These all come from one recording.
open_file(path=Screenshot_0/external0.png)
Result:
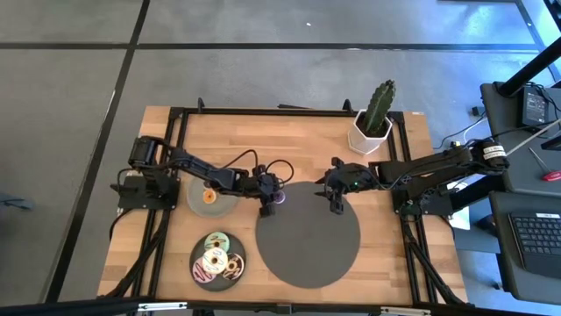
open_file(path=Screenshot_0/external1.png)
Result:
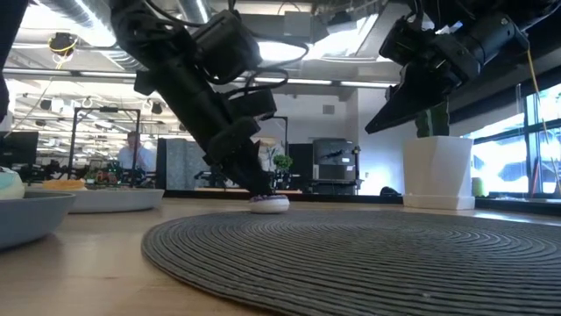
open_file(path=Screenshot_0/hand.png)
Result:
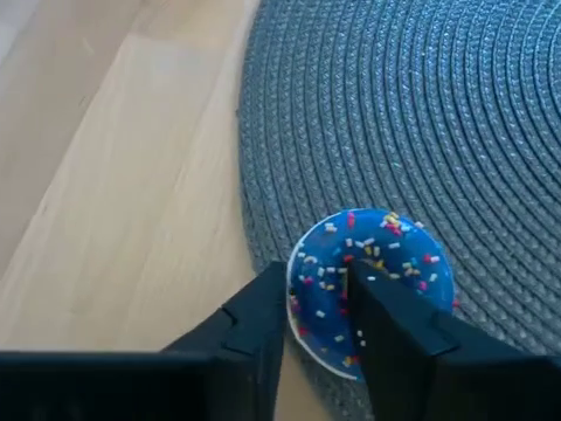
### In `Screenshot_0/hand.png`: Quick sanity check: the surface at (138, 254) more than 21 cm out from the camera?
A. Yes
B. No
B

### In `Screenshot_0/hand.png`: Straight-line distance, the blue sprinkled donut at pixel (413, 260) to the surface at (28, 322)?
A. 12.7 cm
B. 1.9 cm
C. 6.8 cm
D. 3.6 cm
A

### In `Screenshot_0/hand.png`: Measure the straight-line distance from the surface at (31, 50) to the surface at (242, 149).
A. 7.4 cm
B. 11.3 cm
B

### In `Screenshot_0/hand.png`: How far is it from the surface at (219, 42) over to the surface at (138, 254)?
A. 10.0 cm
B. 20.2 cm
A

